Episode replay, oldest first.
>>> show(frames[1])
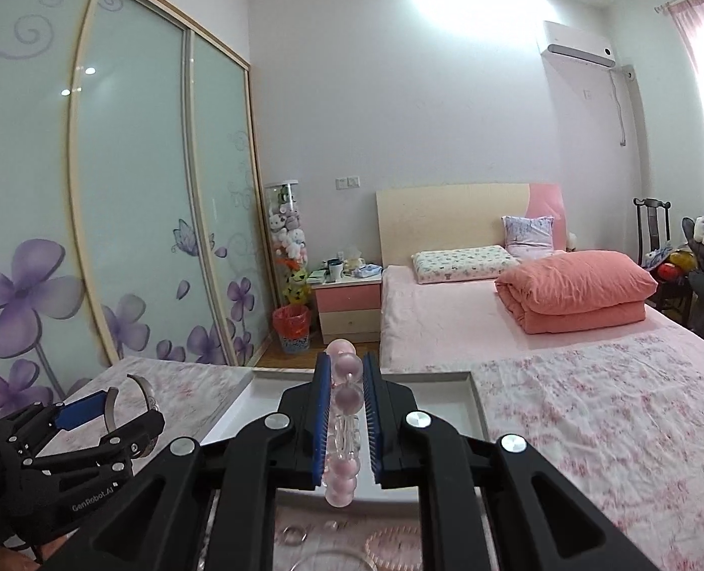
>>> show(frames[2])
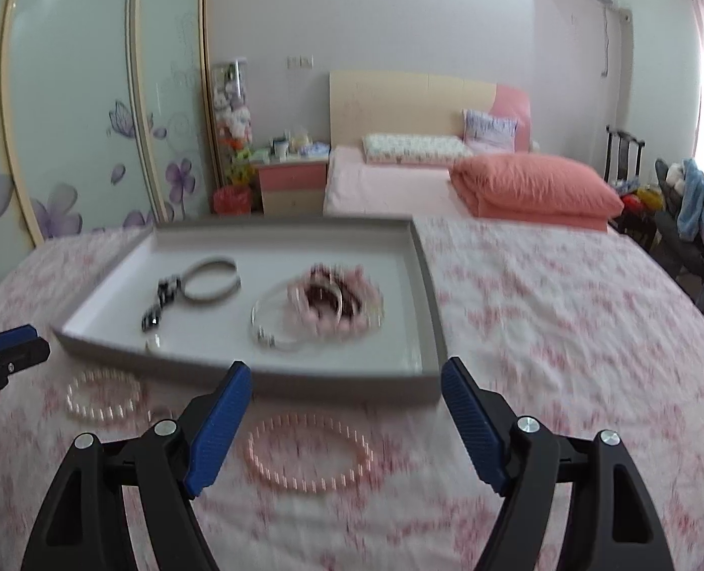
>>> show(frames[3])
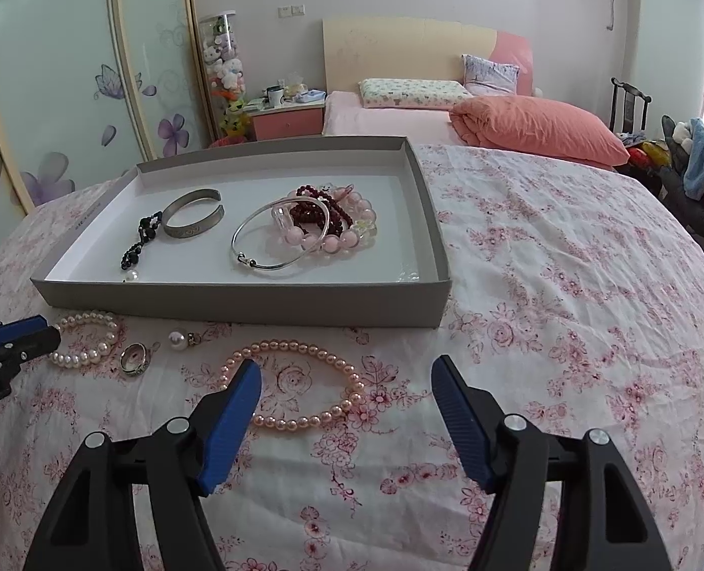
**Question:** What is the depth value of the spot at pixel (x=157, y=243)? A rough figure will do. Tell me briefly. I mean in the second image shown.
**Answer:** About 0.3 metres.

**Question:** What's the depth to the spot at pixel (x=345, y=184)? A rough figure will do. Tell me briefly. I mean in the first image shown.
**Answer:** Estimated at 2.2 metres.

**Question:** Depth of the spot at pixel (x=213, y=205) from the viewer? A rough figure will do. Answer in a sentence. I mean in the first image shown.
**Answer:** It's about 1.7 metres away.

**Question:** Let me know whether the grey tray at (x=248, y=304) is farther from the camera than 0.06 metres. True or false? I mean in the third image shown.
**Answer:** true

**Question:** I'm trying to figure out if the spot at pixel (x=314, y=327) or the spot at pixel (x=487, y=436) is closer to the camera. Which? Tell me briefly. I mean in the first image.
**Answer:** Going with the spot at pixel (x=487, y=436).

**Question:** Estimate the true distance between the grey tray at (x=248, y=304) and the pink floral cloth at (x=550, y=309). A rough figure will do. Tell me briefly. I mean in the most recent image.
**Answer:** About 0.2 metres.

